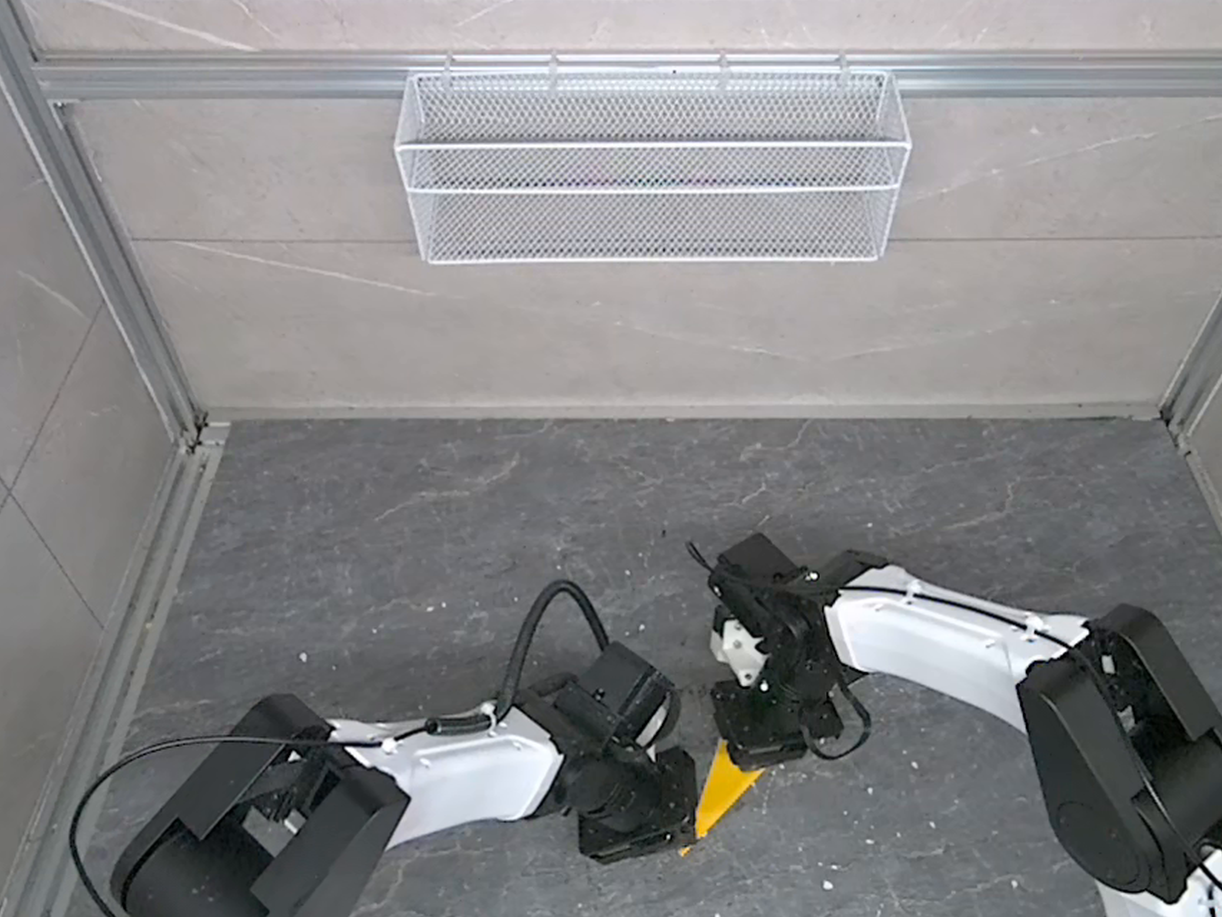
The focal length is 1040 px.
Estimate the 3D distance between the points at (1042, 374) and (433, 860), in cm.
87.2
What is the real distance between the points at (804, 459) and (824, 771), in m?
0.387
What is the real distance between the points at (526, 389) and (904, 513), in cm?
46.3
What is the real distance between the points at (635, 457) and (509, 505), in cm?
15.6
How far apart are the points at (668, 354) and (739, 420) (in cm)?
11.6
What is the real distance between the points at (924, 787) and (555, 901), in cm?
34.4
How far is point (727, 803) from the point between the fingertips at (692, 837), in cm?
4.5
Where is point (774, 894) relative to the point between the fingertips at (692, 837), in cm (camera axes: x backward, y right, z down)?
2.5, 6.7, 4.0
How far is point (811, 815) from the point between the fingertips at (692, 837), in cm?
10.8
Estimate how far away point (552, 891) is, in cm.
87.8
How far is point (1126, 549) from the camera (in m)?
1.120
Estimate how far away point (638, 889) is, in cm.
87.9
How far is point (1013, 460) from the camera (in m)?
1.194
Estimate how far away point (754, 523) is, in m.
1.134
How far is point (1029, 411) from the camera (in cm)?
126.8
